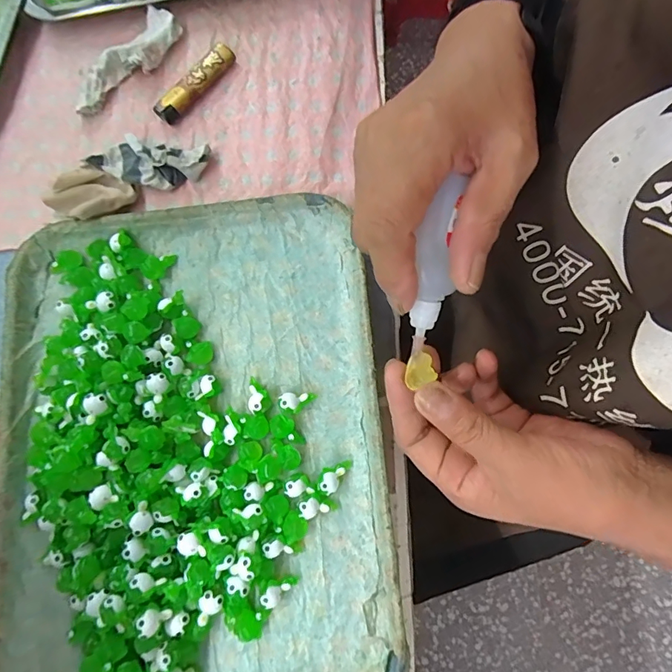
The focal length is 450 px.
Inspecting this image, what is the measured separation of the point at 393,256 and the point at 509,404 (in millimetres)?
145

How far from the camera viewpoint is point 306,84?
0.368 meters

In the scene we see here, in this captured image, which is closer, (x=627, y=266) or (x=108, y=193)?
(x=627, y=266)

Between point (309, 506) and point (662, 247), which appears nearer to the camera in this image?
point (662, 247)

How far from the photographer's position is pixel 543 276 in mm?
299

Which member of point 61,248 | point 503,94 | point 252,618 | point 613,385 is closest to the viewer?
point 503,94

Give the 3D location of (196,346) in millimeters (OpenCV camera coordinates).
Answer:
(-100, 7, 326)

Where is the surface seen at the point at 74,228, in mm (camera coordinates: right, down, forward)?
(-196, -81, 343)

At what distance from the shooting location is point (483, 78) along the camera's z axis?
19.7cm

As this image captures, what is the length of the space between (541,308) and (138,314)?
0.936 ft

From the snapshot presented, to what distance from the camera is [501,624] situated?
961mm

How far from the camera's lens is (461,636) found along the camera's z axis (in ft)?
3.172

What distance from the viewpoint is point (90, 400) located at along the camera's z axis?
0.301m

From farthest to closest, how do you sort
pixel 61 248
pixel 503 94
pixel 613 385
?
pixel 61 248 > pixel 613 385 > pixel 503 94

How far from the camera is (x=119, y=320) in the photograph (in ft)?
1.058

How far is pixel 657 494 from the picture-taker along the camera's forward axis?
8.55 inches

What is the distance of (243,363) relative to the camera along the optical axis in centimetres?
33.1

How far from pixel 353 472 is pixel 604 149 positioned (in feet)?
0.794

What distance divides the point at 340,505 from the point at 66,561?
0.595ft

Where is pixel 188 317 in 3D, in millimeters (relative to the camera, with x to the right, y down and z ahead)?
(-108, -14, 333)

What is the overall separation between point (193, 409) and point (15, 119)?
11.47 inches

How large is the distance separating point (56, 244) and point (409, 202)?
29.3 cm

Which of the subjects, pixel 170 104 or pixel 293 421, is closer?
pixel 293 421
